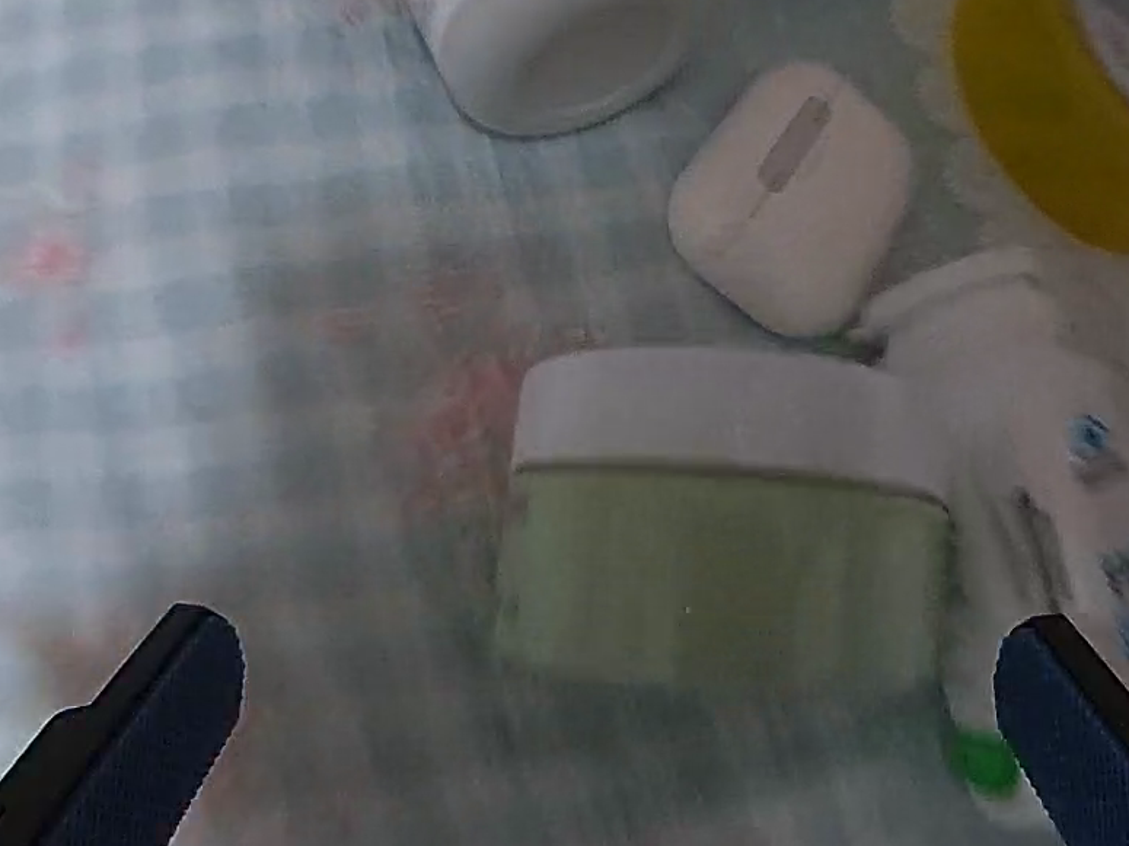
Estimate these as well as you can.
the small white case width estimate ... 1.6in
